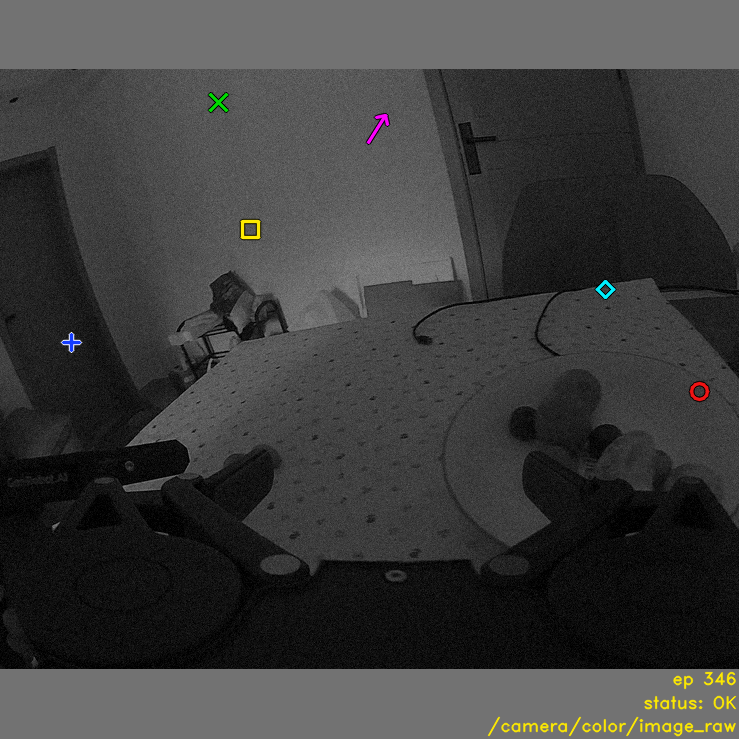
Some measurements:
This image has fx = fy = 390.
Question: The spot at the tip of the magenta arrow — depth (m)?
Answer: 1.42 meters

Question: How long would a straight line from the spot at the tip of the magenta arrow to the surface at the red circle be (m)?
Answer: 1.66 meters

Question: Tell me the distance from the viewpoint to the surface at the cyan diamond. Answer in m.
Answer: 0.46 meters

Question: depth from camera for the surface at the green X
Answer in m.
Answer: 1.54 meters

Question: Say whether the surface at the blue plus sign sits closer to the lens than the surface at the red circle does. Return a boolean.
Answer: false

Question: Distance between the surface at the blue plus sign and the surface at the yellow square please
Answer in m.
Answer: 1.50 meters

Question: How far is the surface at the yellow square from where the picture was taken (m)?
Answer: 1.86 meters

